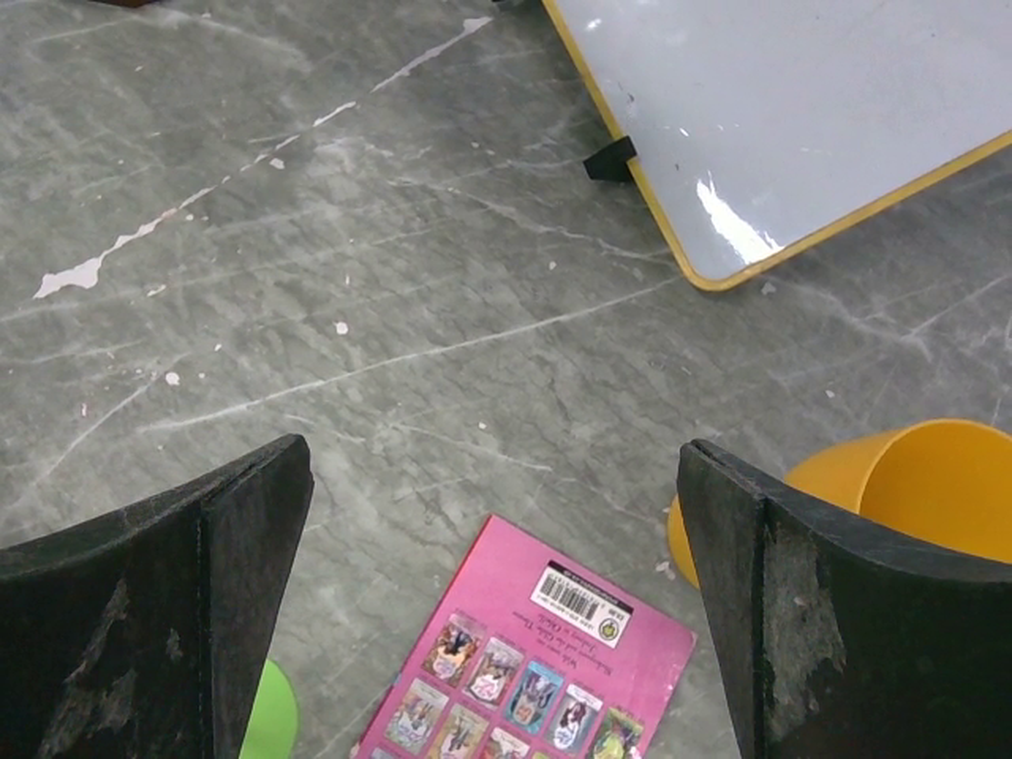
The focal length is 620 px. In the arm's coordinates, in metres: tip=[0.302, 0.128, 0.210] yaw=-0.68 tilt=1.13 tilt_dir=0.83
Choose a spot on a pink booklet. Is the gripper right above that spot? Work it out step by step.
Pink booklet: pixel (535, 663)
Where the gripper would land: (468, 491)
Gap right in the picture ≈ 0.036 m
Gap up in the picture ≈ -0.088 m
Picture right, in the arm's axes = (cos(yaw), sin(yaw)) = (cos(-0.68), sin(-0.68)) = (0.778, -0.629)
Picture up, in the arm's axes = (-sin(yaw), cos(yaw)) = (0.629, 0.778)
Move = gap right · picture right + gap up · picture up = 0.036 · (0.778, -0.629) + (-0.088) · (0.629, 0.778) = (-0.027, -0.091) m
Target = tip + move = (0.302, 0.128) + (-0.027, -0.091) = (0.275, 0.037) m
Length of the move = √((-0.027)² + (-0.091)²) = 0.095 m
Lined up (within 0.02 m)? 0.095 ≥ 0.02, so no
